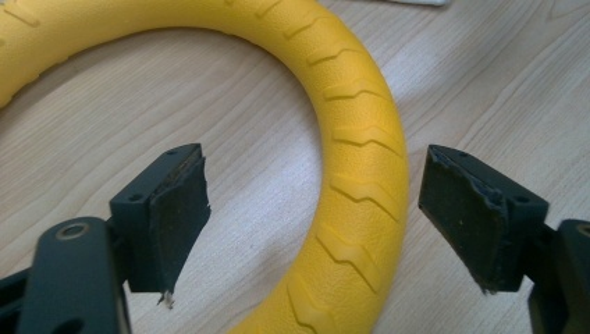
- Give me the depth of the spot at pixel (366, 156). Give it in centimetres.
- 13.5cm.
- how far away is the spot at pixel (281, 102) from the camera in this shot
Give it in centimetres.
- 19.7cm.
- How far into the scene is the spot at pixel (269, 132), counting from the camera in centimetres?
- 18.9cm.
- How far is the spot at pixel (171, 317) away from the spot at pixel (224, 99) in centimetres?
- 13.2cm.
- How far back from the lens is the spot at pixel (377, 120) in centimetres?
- 14.1cm.
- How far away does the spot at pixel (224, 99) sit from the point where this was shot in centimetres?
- 20.1cm.
